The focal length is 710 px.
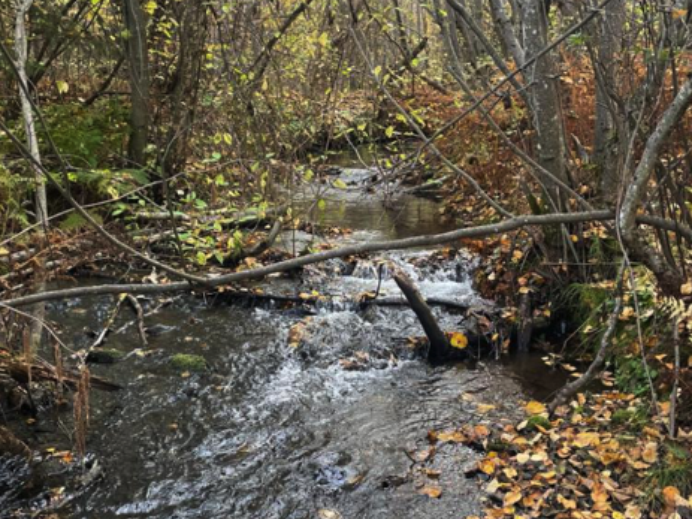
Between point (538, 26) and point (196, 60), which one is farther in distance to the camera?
point (196, 60)

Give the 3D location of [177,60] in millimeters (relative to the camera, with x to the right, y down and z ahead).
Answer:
(-2416, -2824, 10155)

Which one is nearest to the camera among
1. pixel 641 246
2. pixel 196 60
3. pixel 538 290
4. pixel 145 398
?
pixel 641 246

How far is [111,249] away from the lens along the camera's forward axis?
7.99 metres

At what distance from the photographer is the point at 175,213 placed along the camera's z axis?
27.4 ft

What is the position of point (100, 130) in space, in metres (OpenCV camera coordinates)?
(-3.45, -1.80, 9.93)

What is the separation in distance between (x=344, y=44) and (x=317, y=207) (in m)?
3.01

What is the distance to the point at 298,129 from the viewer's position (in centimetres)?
1062

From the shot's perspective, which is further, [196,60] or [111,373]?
[196,60]

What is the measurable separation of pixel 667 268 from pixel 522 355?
2.08 meters

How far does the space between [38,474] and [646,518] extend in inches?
154

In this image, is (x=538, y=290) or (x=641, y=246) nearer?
(x=641, y=246)

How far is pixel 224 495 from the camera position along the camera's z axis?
182 inches

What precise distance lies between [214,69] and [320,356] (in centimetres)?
517

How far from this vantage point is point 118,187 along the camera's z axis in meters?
8.93

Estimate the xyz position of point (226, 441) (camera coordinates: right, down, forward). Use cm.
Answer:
(-92, 140, 533)

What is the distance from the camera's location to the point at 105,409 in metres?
5.64

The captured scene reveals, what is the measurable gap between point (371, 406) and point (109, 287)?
9.33 feet

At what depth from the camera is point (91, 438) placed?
17.1ft

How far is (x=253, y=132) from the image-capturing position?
9.93m

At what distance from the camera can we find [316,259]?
4.04 metres

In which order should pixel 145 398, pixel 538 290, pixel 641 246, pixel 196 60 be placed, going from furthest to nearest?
pixel 196 60
pixel 538 290
pixel 145 398
pixel 641 246

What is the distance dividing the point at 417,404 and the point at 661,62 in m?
3.18
